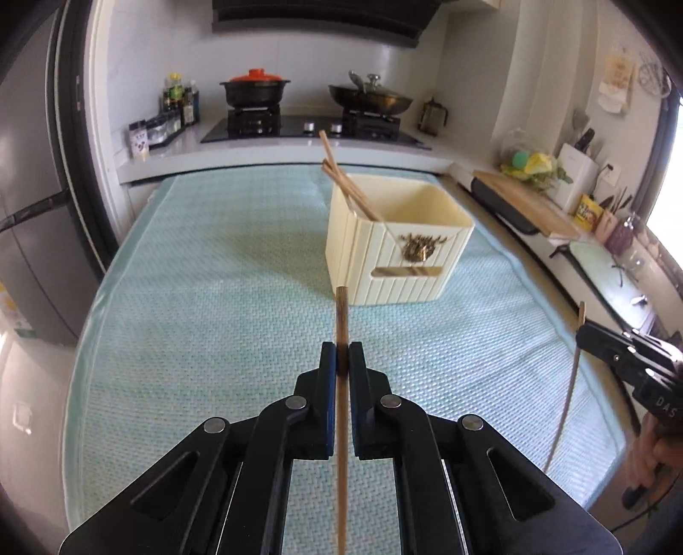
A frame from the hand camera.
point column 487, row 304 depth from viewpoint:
36.9 cm
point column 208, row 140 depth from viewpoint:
61.2 cm
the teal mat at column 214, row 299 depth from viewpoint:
31.0 cm
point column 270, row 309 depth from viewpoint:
31.4 cm
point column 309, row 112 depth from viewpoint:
100.4 cm
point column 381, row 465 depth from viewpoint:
19.7 cm
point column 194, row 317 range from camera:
28.7 cm
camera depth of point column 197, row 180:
54.3 cm
